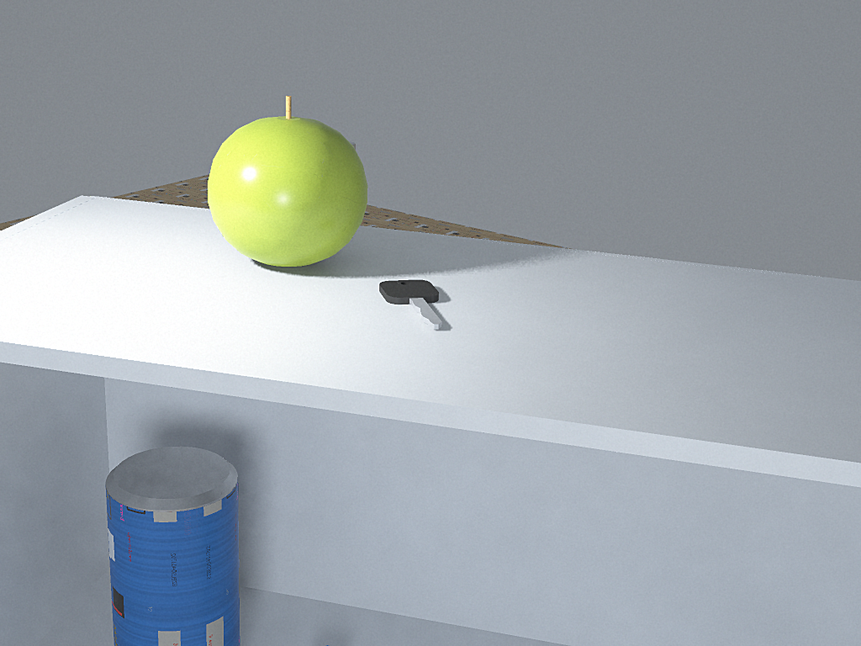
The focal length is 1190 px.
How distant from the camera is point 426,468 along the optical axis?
67.1 cm

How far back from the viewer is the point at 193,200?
20.186 feet

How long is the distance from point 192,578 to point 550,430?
0.840ft

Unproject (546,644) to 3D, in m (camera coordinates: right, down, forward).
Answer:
(0.067, 0.186, 0.686)

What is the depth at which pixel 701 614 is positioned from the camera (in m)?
0.659

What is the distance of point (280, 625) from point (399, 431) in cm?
13.7

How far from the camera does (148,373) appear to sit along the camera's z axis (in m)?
0.446

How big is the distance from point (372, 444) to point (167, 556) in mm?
140

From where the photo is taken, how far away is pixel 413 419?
1.397ft

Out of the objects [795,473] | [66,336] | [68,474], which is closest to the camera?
[795,473]

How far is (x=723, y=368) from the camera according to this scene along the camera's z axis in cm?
46.5

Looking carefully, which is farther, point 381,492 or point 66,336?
point 381,492

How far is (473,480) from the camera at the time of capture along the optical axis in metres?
0.666

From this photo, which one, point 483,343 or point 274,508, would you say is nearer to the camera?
point 483,343

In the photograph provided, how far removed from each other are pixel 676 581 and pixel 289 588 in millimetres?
231

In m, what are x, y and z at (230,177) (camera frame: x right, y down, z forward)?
(-0.089, -0.065, 0.530)

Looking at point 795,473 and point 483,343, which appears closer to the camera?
point 795,473

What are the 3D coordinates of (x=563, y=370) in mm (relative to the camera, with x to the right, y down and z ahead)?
(51, 18, 456)

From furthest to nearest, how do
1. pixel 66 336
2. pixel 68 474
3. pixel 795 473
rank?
pixel 68 474
pixel 66 336
pixel 795 473

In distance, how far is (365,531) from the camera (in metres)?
0.694

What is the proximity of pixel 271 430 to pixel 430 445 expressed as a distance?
0.312ft

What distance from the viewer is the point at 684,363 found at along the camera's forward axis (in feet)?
1.537

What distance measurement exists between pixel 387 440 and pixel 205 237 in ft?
0.516
